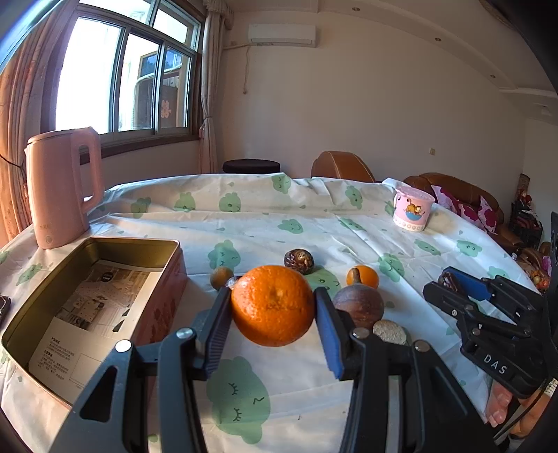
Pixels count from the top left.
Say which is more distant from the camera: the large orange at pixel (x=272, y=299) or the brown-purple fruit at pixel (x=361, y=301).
Of the large orange at pixel (x=272, y=299) and the brown-purple fruit at pixel (x=361, y=301), the camera is farther from the brown-purple fruit.
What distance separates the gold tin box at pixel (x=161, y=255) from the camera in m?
From where the picture was taken, the gold tin box at pixel (x=161, y=255) is about 0.225 meters away.
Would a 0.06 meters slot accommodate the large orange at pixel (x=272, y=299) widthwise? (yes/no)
yes
